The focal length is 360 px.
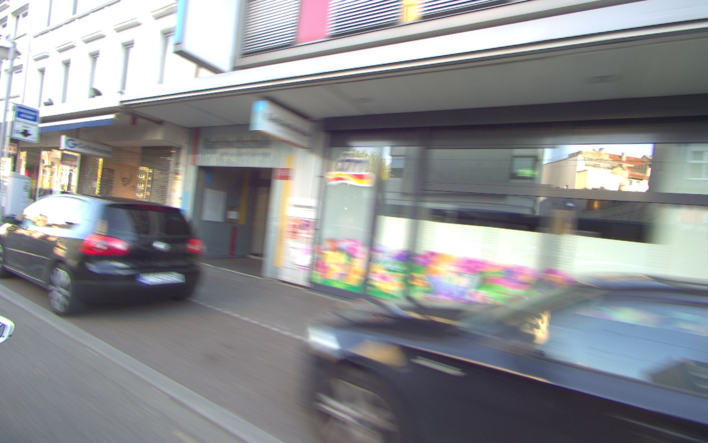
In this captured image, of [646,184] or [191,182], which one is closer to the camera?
[646,184]

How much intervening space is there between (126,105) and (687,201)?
10.5 m

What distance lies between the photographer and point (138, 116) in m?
8.89

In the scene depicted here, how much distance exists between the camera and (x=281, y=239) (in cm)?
794

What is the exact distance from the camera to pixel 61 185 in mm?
14211

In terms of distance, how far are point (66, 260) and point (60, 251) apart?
0.61ft

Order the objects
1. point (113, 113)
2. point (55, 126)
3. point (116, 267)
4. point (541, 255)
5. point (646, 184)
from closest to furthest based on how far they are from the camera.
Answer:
point (116, 267), point (541, 255), point (646, 184), point (113, 113), point (55, 126)

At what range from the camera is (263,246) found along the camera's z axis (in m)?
11.3

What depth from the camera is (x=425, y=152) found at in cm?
625

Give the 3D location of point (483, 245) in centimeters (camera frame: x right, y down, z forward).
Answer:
(206, 21, 586)

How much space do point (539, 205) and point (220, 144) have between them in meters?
7.87

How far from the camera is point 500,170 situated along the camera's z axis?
25.7 feet

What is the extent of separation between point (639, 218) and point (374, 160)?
6732 millimetres

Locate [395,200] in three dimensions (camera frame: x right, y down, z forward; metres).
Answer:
(0.81, -0.61, 7.39)

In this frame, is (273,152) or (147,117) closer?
(273,152)

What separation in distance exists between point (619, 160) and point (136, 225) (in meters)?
7.78

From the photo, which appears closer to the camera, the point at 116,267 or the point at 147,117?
the point at 116,267

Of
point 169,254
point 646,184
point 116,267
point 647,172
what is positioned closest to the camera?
point 116,267

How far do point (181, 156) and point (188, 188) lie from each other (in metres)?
1.04

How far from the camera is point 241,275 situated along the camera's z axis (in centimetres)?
842

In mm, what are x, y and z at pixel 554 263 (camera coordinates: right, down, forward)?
(2910, 455, 5318)

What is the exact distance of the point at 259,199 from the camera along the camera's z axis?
1190 cm

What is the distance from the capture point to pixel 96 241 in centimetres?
432
